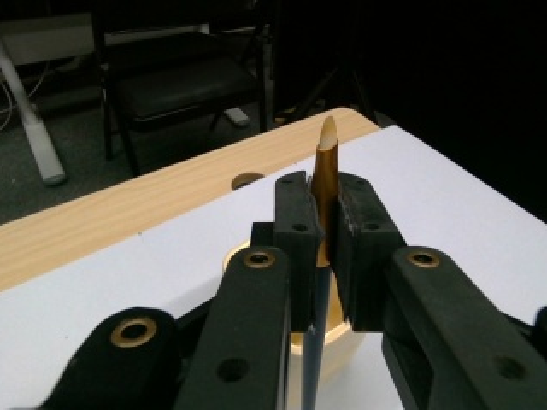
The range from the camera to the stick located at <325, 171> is 9.9 centimetres.
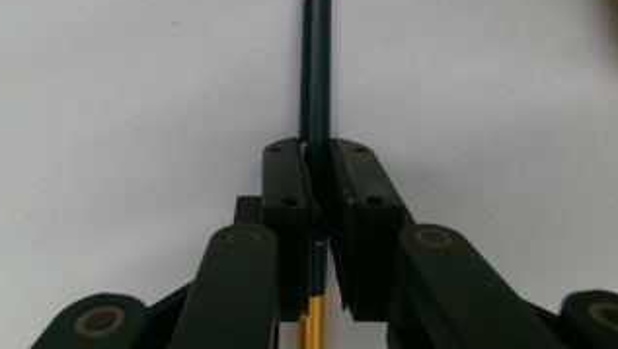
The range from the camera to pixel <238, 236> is 7.1 centimetres.
